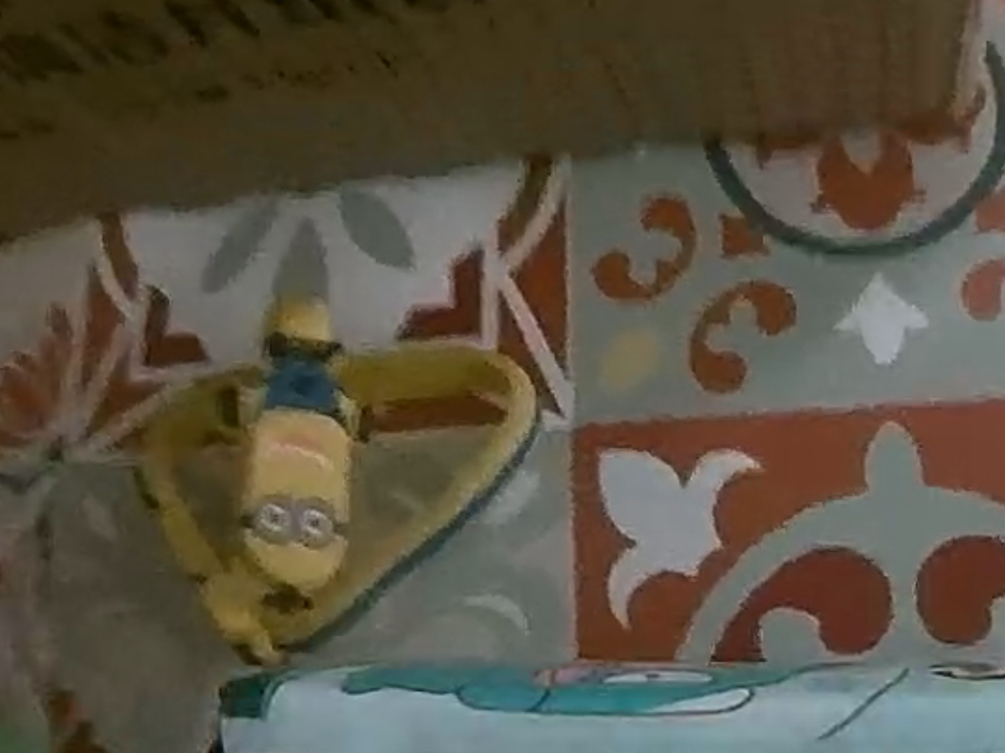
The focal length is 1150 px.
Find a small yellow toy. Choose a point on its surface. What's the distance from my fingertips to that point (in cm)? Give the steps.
Where the fingertips would meet: at (670, 714), depth ≈ 12.9 cm
Small yellow toy: at (296, 566), depth ≈ 14.6 cm
Forward = object depth - fingertip depth = 14.6 - 12.9 = 1.7 cm
Right of the fingertips ≈ -4.9 cm
Down from the fingertips ≈ -1.4 cm
Total distance = √(forward² + right² + down²) = √(1.7² + (-4.9)² + (-1.4)²) = 5.4 cm
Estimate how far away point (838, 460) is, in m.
0.164
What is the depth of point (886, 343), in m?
0.167
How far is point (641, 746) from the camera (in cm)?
8.6
